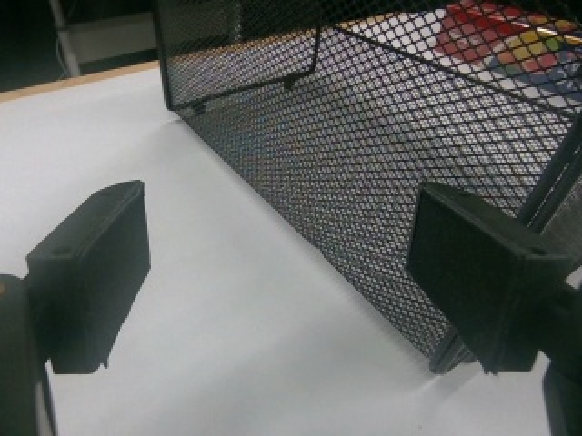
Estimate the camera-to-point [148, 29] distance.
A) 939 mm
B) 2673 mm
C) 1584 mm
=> C) 1584 mm
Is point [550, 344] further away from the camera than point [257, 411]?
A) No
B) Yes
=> A) No
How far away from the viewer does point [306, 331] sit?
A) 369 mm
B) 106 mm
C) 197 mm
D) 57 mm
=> C) 197 mm
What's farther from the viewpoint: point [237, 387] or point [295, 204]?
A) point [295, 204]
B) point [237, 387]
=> A) point [295, 204]
